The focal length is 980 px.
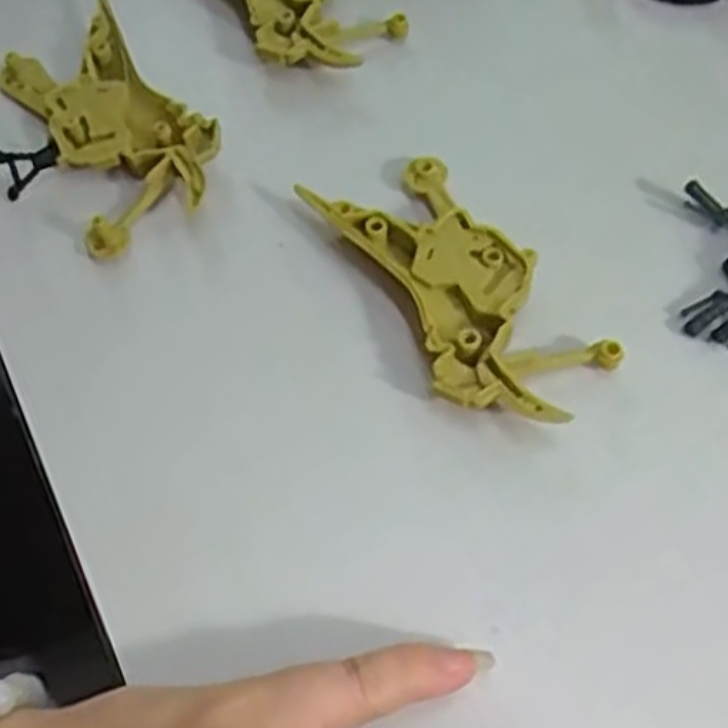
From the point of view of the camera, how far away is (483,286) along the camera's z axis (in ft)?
0.952

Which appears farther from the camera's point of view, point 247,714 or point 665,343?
point 665,343

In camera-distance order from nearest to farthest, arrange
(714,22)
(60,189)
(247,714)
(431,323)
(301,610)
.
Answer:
(247,714)
(301,610)
(431,323)
(60,189)
(714,22)

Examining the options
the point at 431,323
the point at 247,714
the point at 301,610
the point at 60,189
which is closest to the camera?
the point at 247,714

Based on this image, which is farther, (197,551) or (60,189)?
(60,189)

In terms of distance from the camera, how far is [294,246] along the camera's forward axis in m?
0.309

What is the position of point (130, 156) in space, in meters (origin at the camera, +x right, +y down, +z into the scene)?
(-0.075, -0.067, 0.310)

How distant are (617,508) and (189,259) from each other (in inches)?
5.77

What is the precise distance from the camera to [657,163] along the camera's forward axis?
1.070ft

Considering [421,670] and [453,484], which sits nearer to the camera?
[421,670]

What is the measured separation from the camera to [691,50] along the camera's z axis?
0.353 m

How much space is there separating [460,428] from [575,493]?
0.035 meters

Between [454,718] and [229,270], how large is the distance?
14.5cm

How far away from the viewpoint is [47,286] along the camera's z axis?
1.000 feet

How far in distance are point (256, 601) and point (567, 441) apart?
9.5 centimetres

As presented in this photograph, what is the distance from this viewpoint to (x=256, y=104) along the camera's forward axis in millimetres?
338

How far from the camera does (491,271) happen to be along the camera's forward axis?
0.292m

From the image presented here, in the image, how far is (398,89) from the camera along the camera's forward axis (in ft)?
1.126

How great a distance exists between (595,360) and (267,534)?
0.105 m

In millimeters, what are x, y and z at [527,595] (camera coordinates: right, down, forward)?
(41, 59, 255)

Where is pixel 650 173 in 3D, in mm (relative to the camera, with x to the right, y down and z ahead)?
(94, -63, 323)

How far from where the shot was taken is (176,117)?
31.4 centimetres
